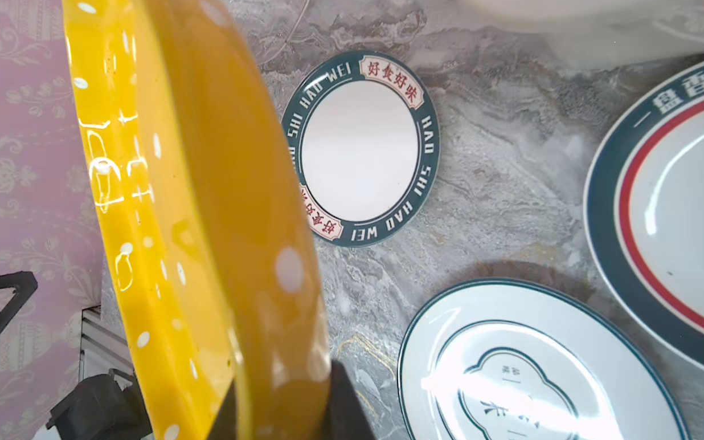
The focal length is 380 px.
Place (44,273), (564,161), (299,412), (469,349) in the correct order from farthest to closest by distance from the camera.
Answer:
(44,273)
(469,349)
(564,161)
(299,412)

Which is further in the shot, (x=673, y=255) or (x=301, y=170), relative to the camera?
(x=301, y=170)

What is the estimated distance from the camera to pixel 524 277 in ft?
1.085

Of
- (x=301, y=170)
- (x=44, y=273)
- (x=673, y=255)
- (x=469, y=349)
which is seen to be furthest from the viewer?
(x=44, y=273)

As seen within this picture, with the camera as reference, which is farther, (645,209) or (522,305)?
(522,305)

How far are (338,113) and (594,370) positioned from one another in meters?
0.277

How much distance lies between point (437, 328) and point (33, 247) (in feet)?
2.298

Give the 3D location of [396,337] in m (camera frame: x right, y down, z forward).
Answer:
(0.037, 0.098, 0.385)

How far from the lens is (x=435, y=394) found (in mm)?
363

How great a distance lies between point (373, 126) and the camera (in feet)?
1.238

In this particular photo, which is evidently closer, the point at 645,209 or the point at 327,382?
the point at 327,382

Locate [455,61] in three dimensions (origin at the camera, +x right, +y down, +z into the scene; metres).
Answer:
(0.088, -0.131, 0.341)

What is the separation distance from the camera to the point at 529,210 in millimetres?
325

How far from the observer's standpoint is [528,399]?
332mm

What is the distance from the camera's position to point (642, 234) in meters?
0.289

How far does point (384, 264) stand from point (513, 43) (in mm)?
209

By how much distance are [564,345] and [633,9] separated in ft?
0.772

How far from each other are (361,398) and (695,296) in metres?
0.265

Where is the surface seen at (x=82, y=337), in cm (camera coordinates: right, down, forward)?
(-53.2, 21.7, 71.1)

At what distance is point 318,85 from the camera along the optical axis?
1.301 ft

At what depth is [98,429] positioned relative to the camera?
0.424 metres

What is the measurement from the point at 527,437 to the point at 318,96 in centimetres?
32.3

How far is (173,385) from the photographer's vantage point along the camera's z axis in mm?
173
